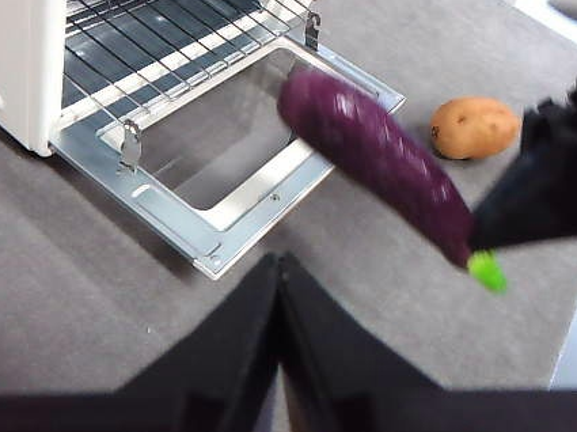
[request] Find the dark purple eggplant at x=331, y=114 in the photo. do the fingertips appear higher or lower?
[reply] lower
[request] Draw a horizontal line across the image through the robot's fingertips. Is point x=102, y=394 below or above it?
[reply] below
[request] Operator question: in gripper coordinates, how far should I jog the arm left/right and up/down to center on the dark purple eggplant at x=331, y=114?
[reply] right 2.7 cm, then down 2.4 cm
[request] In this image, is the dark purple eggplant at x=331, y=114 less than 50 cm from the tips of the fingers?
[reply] yep
